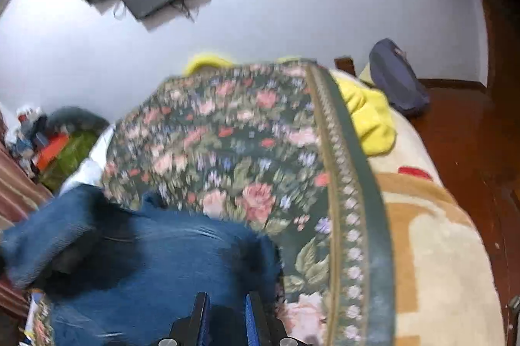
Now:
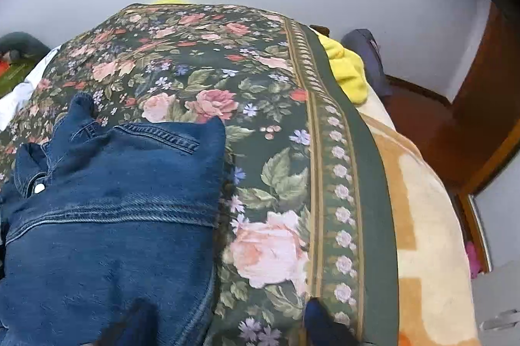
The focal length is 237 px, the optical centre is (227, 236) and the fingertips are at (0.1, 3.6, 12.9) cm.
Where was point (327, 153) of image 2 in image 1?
[344, 238]
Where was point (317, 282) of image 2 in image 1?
out of view
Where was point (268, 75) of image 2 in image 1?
[297, 157]
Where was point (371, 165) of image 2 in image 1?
[380, 245]
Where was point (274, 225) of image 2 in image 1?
[303, 304]
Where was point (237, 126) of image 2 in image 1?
[277, 219]
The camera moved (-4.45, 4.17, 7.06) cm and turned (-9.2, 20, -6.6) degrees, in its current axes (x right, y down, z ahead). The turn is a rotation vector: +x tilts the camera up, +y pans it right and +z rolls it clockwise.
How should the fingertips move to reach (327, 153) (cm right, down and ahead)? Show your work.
Same point in image 1: (344, 238)
Lens distortion: large, but it mostly cancels out here
With the camera's turn undone = (344, 238) rotated by (9.2, -20, 6.6) degrees = (255, 209)
Disparity in x = 255 - 327 = -72 px
Pixels from centre = 255 - 227 = 28 px
Depth = (focal length · move right - pixels from centre · move ahead) / disparity = (237 · (-4.45) - 28 · 7.06) / (-72) = (-1054.65 - 197.68) / (-72) = -1252.33 / (-72) = 17.4 cm
Right of the camera ≈ 8.3 cm
Down from the camera ≈ -6.9 cm
From the fingertips = (right, down, depth) - fingertips = (8.3, -6.9, 17.4) - (0.1, 3.6, 12.9) = (8.2, -10.5, 4.5) cm
Between the fingers? no
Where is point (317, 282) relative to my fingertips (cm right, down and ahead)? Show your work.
Same point in image 1: out of view, so can't triangulate
Estimated depth ≈ 14.0 cm
Right of the camera ≈ 5.7 cm
Down from the camera ≈ 2.9 cm
From the fingertips = (right, down, depth) - fingertips = (5.7, 2.9, 14.0) - (0.1, 3.6, 12.9) = (5.6, -0.7, 1.1) cm
Between the fingers? no
